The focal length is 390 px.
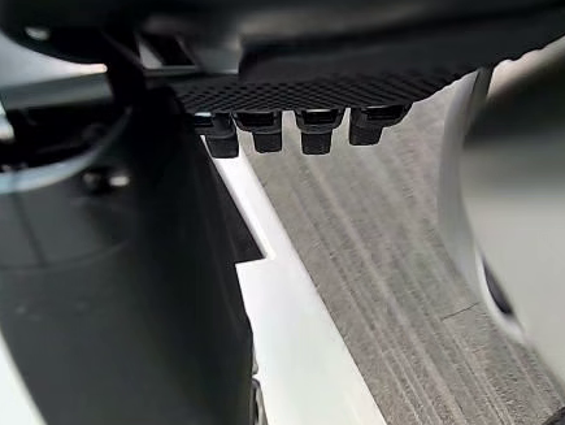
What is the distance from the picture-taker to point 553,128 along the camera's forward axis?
0.111 meters

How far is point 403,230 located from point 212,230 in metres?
0.550

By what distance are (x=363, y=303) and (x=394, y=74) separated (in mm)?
565

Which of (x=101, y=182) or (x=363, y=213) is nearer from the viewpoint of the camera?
(x=101, y=182)

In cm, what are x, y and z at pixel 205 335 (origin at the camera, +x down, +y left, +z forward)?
(1.9, 1.2, 6.1)

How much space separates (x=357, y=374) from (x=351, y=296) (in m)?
0.117

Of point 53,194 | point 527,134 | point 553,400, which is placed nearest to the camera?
point 53,194

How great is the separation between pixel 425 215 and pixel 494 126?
0.469 meters

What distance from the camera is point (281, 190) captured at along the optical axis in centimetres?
65.7

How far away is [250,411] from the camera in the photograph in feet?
0.245

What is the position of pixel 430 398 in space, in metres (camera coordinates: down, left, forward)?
(0.266, -0.212, 0.554)

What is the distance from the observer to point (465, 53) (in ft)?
0.197

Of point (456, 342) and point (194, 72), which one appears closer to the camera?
point (194, 72)

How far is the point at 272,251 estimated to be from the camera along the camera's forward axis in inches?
22.14

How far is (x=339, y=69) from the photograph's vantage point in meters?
0.061

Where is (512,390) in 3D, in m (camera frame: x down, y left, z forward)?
(0.239, -0.308, 0.519)

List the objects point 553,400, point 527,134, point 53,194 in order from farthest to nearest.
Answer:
point 553,400 > point 527,134 > point 53,194

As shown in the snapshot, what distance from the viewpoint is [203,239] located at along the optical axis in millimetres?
61

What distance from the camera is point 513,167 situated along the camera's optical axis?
0.119 meters

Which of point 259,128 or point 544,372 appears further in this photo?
point 544,372

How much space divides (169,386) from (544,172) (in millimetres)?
113

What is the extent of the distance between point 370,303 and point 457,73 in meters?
0.560

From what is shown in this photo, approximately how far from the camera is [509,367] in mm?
521
